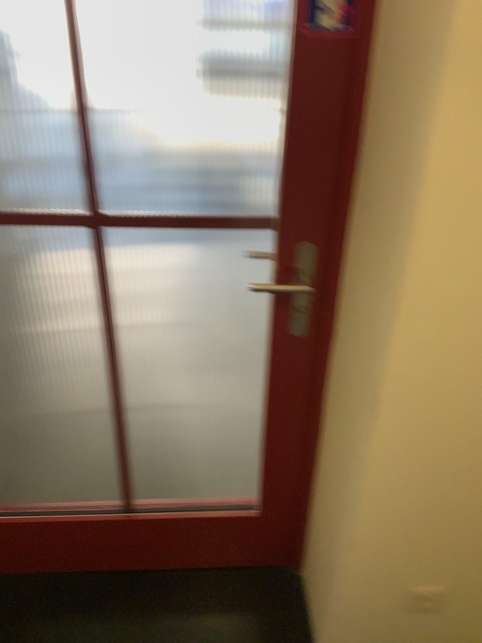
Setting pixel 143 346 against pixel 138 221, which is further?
pixel 143 346

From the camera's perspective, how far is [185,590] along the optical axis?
61.9 inches

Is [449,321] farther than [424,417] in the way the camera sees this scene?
No

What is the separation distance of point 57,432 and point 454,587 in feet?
5.04

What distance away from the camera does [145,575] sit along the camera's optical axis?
1611 mm

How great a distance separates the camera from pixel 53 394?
233cm

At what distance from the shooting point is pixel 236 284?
326 cm

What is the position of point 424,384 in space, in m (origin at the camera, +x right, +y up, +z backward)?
(0.30, -0.11, -0.89)

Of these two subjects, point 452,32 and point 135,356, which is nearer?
point 452,32

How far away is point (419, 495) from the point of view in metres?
1.03

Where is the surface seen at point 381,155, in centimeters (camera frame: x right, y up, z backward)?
(22, 25, -83)

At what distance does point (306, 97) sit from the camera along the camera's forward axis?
3.16ft

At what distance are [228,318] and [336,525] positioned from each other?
1.87 meters

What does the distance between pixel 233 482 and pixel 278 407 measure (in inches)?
30.5

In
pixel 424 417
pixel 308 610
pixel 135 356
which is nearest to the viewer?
pixel 424 417

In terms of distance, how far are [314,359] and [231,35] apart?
0.70 metres

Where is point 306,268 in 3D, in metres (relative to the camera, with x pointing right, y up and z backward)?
(0.13, 0.11, -1.11)

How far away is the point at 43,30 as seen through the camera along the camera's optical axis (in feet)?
3.07

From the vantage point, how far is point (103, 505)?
155cm

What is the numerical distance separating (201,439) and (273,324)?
1.02 m

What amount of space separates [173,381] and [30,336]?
32.5 inches

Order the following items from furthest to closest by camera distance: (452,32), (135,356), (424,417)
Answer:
(135,356), (424,417), (452,32)

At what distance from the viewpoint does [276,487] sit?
148 cm
